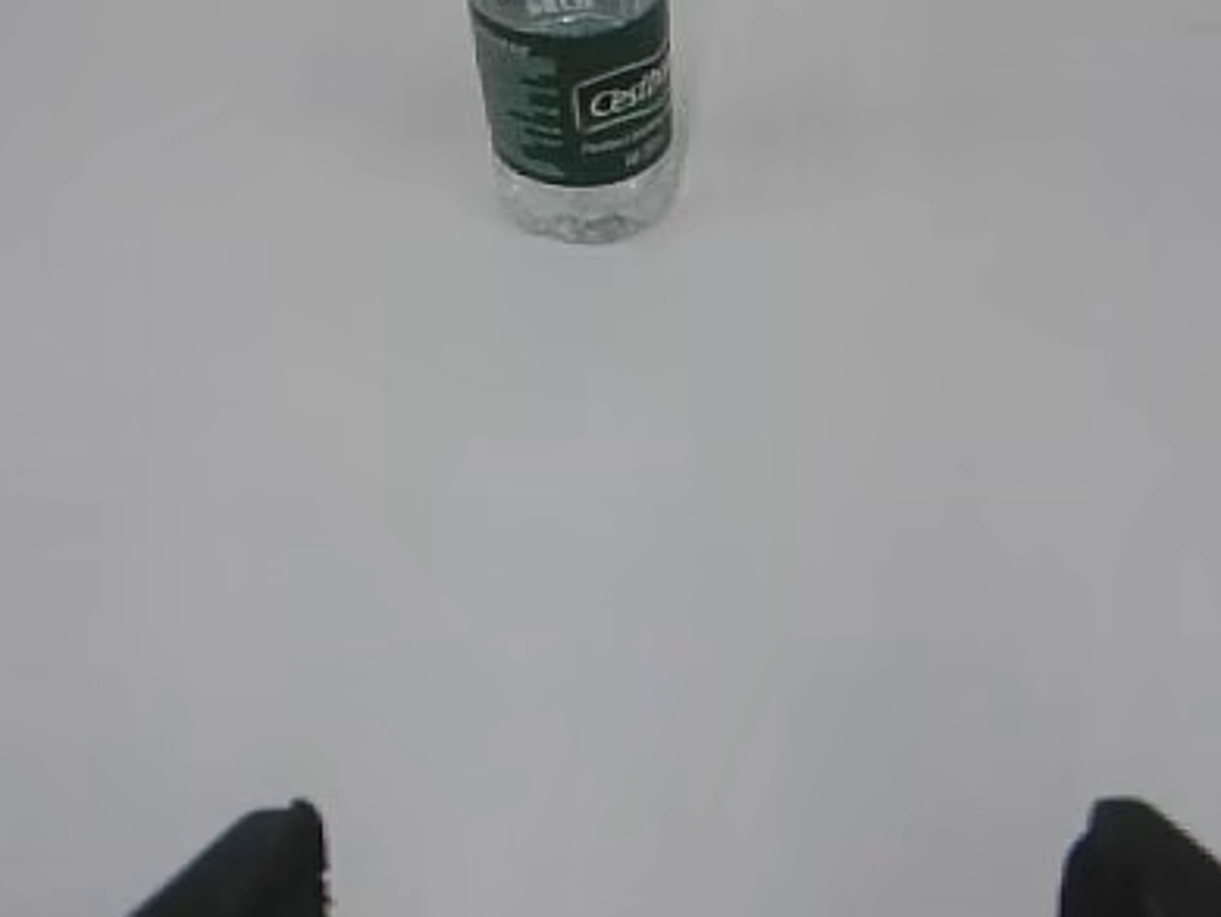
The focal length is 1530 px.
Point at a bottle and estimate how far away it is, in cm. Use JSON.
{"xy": [571, 73], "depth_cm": 44.6}
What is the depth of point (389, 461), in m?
0.45
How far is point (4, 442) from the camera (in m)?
0.45
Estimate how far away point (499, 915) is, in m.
0.36
